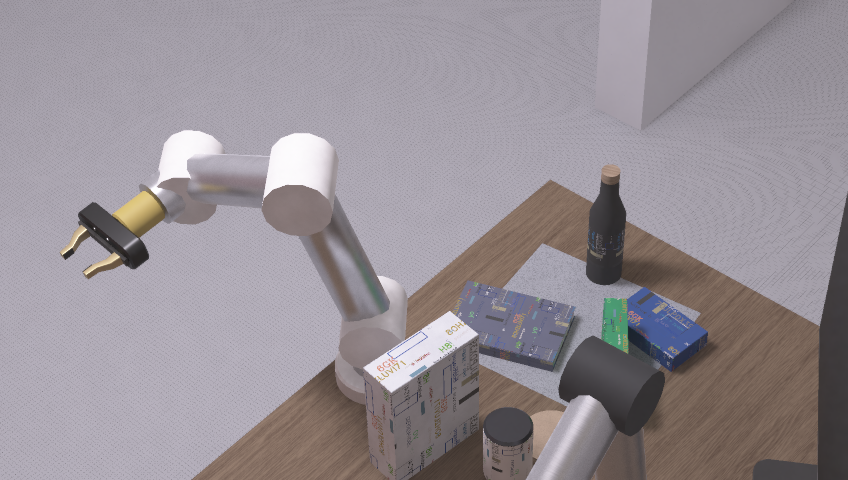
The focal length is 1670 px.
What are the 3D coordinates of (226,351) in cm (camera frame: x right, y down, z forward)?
(-42.5, 24.0, 358.9)

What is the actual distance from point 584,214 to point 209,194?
732 mm

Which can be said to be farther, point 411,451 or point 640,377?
point 411,451

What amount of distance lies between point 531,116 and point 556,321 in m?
1.488

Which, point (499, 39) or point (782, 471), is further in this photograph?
point (499, 39)

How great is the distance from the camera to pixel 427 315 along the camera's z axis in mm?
2751

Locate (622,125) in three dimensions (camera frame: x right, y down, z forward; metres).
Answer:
(0.487, -0.281, 4.091)

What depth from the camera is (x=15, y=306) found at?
3.701 metres

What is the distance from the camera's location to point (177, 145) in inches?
101.60

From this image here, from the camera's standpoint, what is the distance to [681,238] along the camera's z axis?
380.3cm

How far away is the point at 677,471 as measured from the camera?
250.9cm

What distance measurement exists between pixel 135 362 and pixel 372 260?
0.583 m

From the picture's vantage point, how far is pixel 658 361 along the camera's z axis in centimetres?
266.1

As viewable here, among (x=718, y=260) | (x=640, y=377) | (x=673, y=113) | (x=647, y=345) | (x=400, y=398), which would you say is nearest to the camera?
(x=640, y=377)

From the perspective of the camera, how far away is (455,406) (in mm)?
2489

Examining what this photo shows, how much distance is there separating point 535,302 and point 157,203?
639mm

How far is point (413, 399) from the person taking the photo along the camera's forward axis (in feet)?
7.866

